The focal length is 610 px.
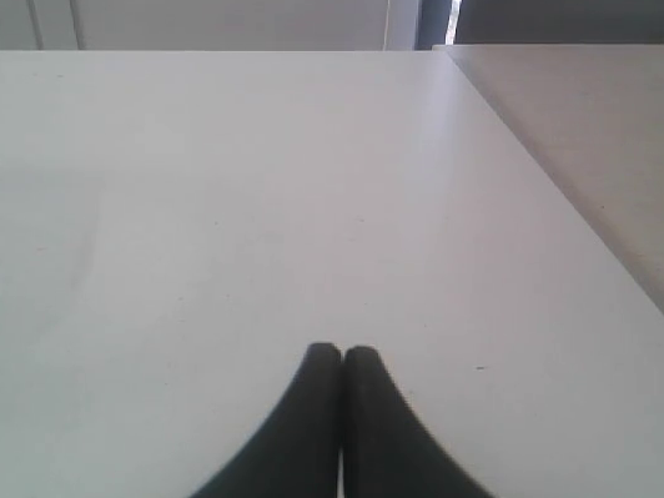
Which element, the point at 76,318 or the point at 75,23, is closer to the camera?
the point at 76,318

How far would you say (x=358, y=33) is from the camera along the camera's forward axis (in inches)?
41.67

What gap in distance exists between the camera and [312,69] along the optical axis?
2.137 feet

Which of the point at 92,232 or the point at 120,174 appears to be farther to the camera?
the point at 120,174

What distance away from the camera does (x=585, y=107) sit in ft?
2.021

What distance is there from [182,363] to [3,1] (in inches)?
35.05

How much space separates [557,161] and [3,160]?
0.448m

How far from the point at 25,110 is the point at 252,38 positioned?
561mm

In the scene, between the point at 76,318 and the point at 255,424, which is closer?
the point at 255,424

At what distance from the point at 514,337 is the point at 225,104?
361mm

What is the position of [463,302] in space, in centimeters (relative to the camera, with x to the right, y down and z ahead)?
(7.7, 3.1, 36.1)

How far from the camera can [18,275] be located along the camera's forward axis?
0.372m

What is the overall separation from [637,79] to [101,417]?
25.73 inches

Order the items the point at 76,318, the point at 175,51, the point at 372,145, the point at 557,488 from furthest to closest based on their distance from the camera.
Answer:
the point at 175,51
the point at 372,145
the point at 76,318
the point at 557,488

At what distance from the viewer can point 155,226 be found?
415mm

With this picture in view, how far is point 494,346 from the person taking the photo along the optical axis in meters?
0.334

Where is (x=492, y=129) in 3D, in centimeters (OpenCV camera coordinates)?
(14.4, -10.8, 54.8)

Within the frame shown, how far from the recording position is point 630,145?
0.551m

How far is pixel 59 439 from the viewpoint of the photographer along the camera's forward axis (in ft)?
0.928

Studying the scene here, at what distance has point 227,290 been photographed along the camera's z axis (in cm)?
36.6

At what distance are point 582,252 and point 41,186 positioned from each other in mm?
380

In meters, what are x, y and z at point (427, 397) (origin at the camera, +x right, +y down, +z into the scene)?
(0.047, 0.073, 0.305)

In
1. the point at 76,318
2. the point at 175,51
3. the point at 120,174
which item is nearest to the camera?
the point at 76,318
